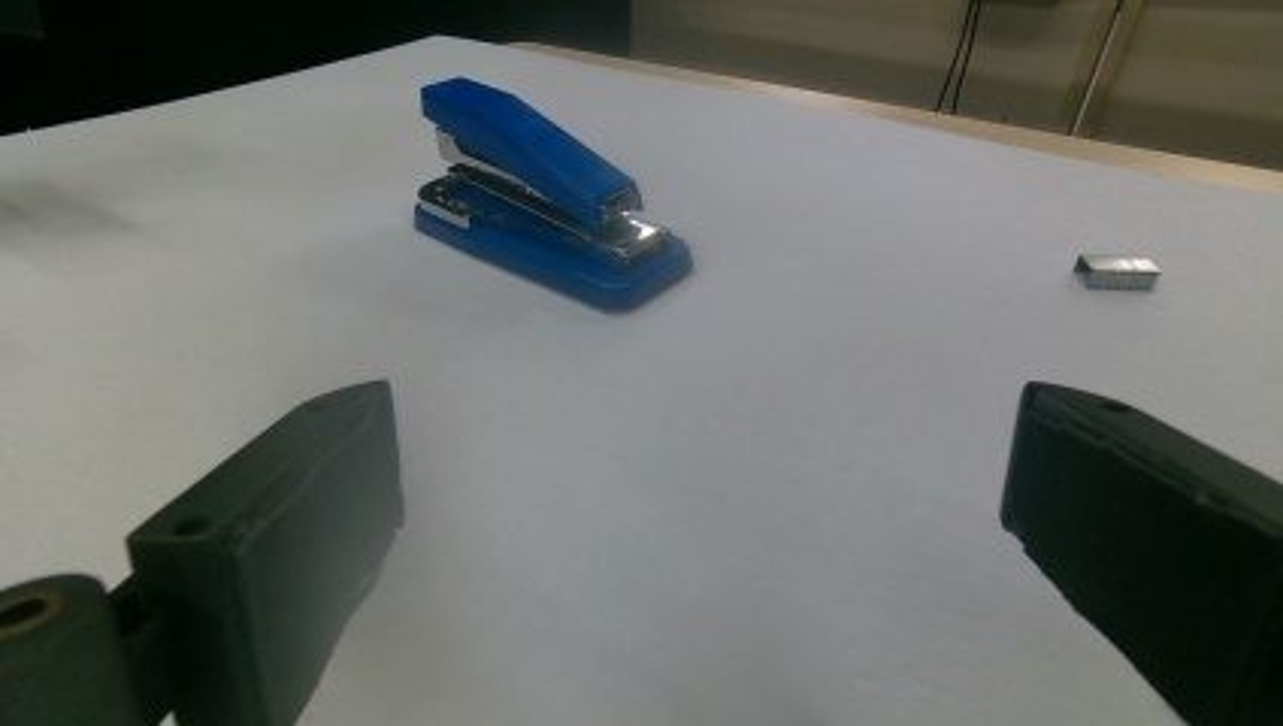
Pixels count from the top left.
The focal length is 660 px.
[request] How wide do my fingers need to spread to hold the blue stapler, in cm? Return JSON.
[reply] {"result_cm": 6}
